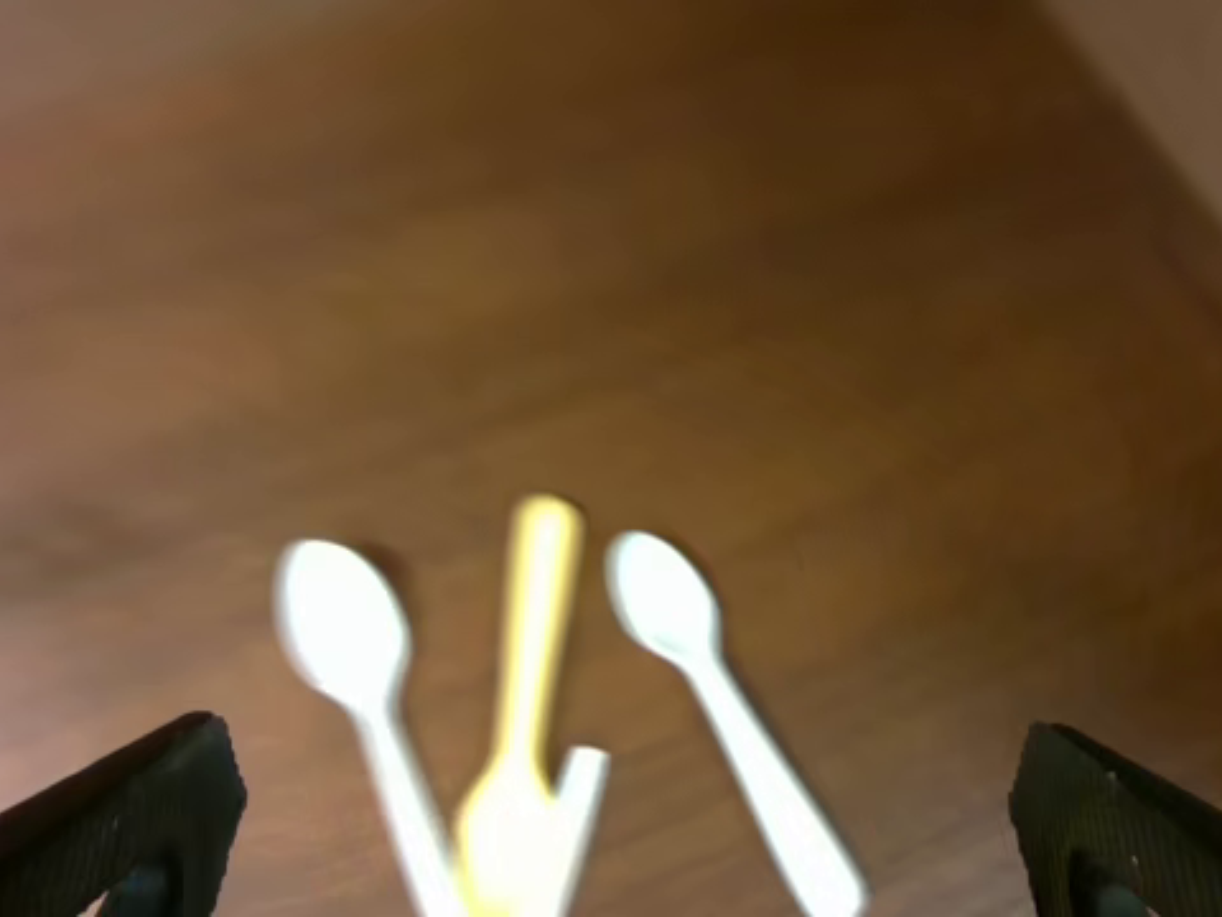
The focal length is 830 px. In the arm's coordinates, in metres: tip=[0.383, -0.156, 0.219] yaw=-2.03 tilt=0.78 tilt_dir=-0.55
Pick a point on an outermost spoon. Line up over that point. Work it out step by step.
Outermost spoon: at (339, 622)
Going straight down, the gripper lands at: (575, 754)
Gap right in the picture ≈ -0.093 m
Gap up in the picture ≈ 0.048 m
Picture right, in the arm's axes = (cos(yaw), sin(yaw)) = (cos(-2.03), sin(-2.03)) = (-0.443, -0.896)
Picture up, in the arm's axes = (-sin(yaw), cos(yaw)) = (0.896, -0.443)
Move = gap right · picture right + gap up · picture up = -0.093 · (-0.443, -0.896) + 0.048 · (0.896, -0.443) = (0.084, 0.062) m
Target = tip + move = (0.383, -0.156) + (0.084, 0.062) = (0.467, -0.094) m
Distance to move = √(0.084² + 0.062²) = 0.104 m
Lined up to begin with (within 0.02 m)? 0.104 ≥ 0.02, so no
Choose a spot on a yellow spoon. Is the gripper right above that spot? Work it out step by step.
Yellow spoon: at (510, 839)
Going straight down, the gripper lands at: (575, 754)
Gap right in the picture ≈ -0.024 m
Gap up in the picture ≈ -0.030 m
Picture right, in the arm's axes = (cos(yaw), sin(yaw)) = (cos(-2.03), sin(-2.03)) = (-0.443, -0.896)
Picture up, in the arm's axes = (-sin(yaw), cos(yaw)) = (0.896, -0.443)
Move = gap right · picture right + gap up · picture up = -0.024 · (-0.443, -0.896) + (-0.030) · (0.896, -0.443) = (-0.016, 0.035) m
Target = tip + move = (0.383, -0.156) + (-0.016, 0.035) = (0.367, -0.121) m
Distance to move = √((-0.016)² + 0.035²) = 0.038 m
Lined up (within 0.02 m)? 0.038 ≥ 0.02, so no
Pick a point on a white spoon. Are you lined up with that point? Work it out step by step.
White spoon: at (663, 597)
Going straight down, the gripper lands at: (575, 754)
Gap right in the picture ≈ 0.034 m
Gap up in the picture ≈ 0.060 m
Picture right, in the arm's axes = (cos(yaw), sin(yaw)) = (cos(-2.03), sin(-2.03)) = (-0.443, -0.896)
Picture up, in the arm's axes = (-sin(yaw), cos(yaw)) = (0.896, -0.443)
Move = gap right · picture right + gap up · picture up = 0.034 · (-0.443, -0.896) + 0.060 · (0.896, -0.443) = (0.039, -0.057) m
Target = tip + move = (0.383, -0.156) + (0.039, -0.057) = (0.422, -0.213) m
Distance to move = √(0.039² + (-0.057)²) = 0.069 m
Lined up (within 0.02 m)? 0.069 ≥ 0.02, so no
